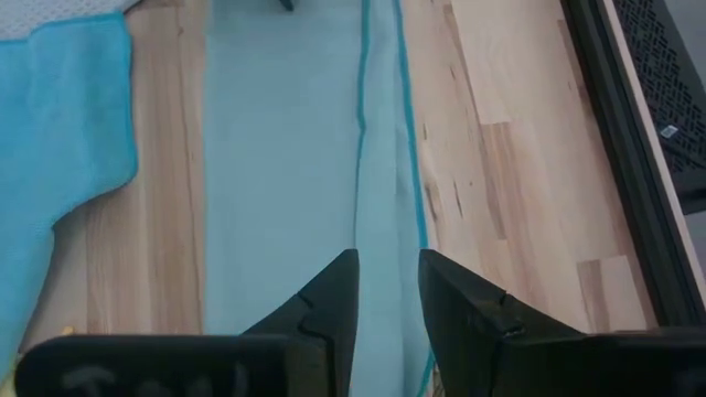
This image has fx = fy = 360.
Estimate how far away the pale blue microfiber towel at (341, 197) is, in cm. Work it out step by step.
Physical size ~ 16.0 cm
Edges: (207, 199), (421, 197)
Size in the image = sqrt((421 - 207)**2 + (199 - 197)**2) = 214 px
Distance = focal length * physical size / size in the image = 360 * 16.0 / 214 = 26.9 cm
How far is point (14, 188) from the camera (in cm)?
25.8
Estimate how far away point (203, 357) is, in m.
0.035
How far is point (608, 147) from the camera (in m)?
0.277
